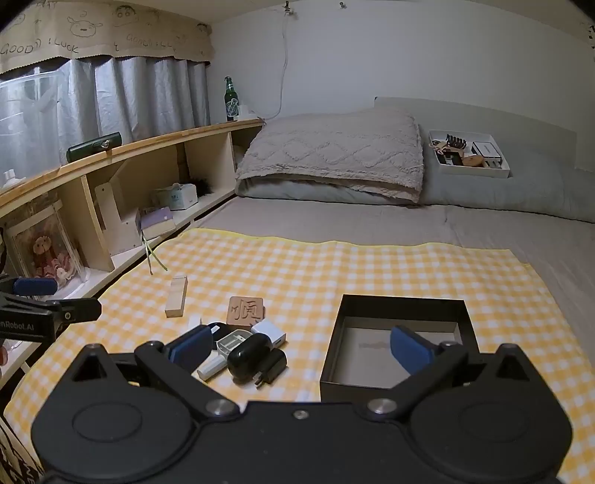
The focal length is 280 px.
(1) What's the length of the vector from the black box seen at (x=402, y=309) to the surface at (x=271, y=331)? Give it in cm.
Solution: 21.3 cm.
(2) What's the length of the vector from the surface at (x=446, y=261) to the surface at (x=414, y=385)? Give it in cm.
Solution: 61.8 cm.
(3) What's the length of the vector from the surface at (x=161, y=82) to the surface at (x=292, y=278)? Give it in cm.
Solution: 111.0 cm.
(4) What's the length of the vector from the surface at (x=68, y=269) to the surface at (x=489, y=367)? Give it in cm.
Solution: 77.1 cm.
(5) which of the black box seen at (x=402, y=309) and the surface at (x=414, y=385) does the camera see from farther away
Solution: The black box seen at (x=402, y=309).
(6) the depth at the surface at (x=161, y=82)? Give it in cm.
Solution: 95.4 cm.
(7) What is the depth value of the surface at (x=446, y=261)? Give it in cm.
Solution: 59.8 cm.
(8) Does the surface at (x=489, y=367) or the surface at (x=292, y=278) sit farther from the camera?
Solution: The surface at (x=292, y=278).
